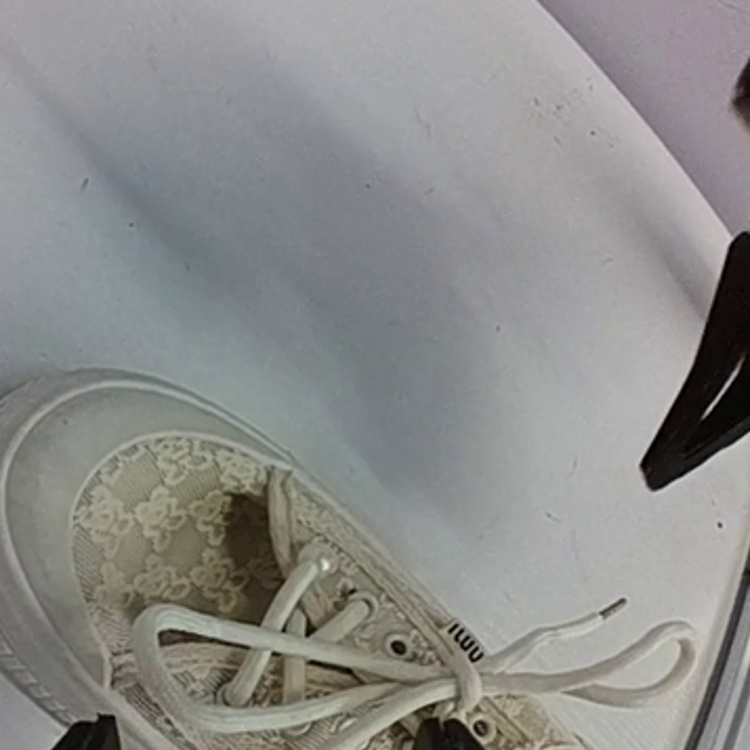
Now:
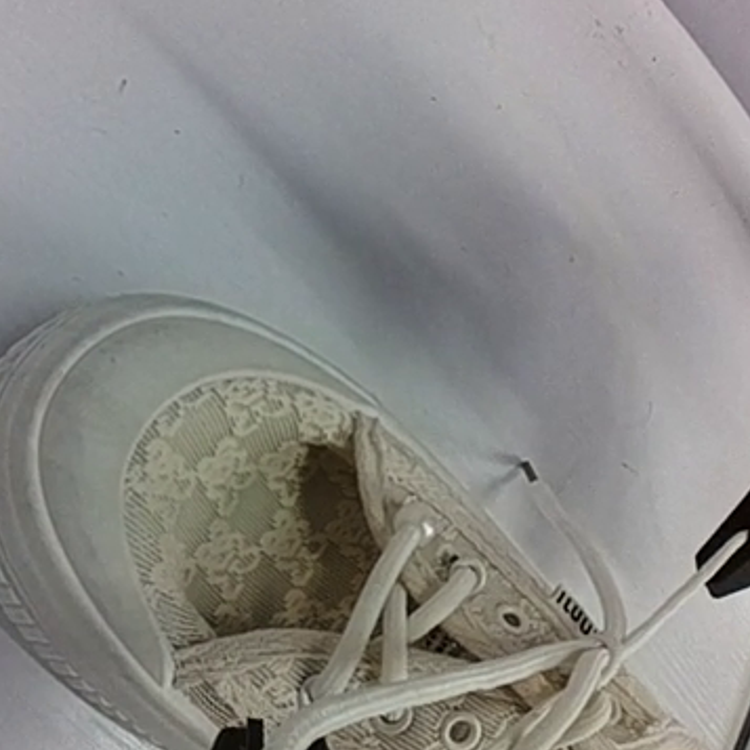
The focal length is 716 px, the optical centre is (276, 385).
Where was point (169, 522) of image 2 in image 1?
[110, 553]
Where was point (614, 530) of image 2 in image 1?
[537, 574]
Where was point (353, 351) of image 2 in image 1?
[285, 417]
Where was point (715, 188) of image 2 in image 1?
[651, 253]
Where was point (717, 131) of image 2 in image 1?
[656, 198]
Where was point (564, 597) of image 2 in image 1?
[456, 628]
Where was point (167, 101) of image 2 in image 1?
[123, 198]
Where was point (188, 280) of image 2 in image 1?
[138, 356]
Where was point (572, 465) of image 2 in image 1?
[494, 516]
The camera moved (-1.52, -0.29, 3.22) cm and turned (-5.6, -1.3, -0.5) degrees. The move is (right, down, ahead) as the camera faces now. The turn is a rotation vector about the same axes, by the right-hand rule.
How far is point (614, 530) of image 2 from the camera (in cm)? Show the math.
In image 1: (537, 574)
Lens distortion: too large to triangulate
Depth ~ 25.2 cm
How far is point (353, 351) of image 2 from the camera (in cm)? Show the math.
In image 1: (285, 417)
Lens distortion: small
With the camera's turn undone = (285, 417) rotated by (5.6, 1.3, 0.5) degrees = (301, 347)
Shift in x = 301 - 353 = -52 px
Pixels from centre = 301 - 276 = 25 px
Depth = (focal length * move right - pixels from centre * move ahead) / shift = (716 * (-1.52) - 25 * 3.22) / (-52) = (-1088.32 - 80.5) / (-52) = -1168.82 / (-52) = 22.5 cm
